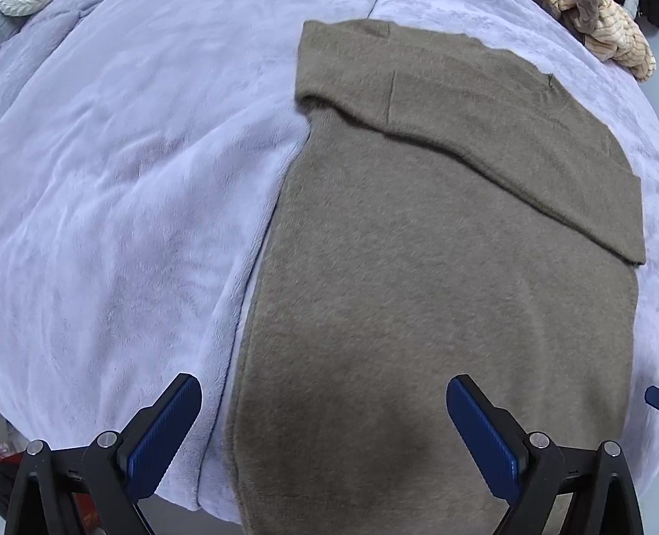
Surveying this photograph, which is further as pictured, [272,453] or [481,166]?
[481,166]

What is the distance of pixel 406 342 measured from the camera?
200 mm

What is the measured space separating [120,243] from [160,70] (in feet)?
0.68

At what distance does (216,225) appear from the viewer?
21.5cm

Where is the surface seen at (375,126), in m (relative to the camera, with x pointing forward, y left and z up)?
(0.232, -0.039, 0.120)

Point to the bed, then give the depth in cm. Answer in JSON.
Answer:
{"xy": [126, 178], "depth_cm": 21.7}

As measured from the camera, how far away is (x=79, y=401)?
171mm

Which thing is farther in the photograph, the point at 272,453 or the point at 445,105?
the point at 445,105

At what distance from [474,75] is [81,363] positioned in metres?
0.48

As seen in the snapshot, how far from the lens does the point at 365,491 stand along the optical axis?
0.17 m

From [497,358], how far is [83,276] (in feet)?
1.14

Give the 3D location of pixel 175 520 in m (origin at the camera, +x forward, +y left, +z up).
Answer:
(0.158, 0.129, -0.210)

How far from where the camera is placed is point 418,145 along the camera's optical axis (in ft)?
0.76

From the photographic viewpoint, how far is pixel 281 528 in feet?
0.51

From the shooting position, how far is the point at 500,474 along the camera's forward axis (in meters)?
0.06

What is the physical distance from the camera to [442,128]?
234mm

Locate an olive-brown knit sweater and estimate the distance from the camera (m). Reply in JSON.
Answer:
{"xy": [441, 275], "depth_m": 0.213}

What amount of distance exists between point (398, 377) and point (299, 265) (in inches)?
4.11
